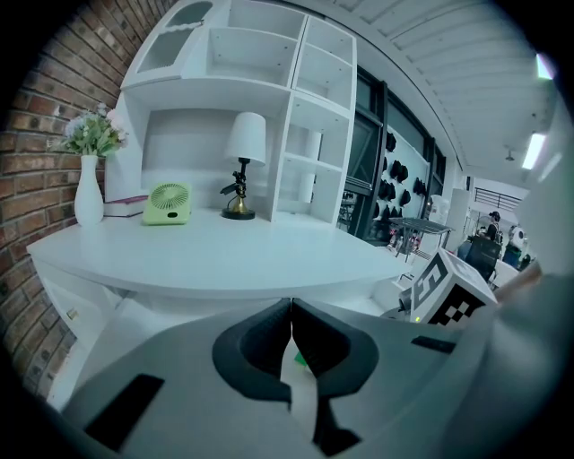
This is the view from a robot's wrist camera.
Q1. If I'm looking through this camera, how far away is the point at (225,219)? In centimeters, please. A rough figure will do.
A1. The camera is 45 cm from the point at (225,219).

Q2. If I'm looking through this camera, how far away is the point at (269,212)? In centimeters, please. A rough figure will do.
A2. The camera is 53 cm from the point at (269,212).

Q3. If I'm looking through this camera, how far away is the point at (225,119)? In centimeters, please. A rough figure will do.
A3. The camera is 58 cm from the point at (225,119).

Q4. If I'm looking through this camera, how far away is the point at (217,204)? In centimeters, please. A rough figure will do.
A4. The camera is 63 cm from the point at (217,204).

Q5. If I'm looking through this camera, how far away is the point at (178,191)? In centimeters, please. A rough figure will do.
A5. The camera is 34 cm from the point at (178,191).

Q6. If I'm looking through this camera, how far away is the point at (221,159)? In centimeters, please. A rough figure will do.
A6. The camera is 65 cm from the point at (221,159).

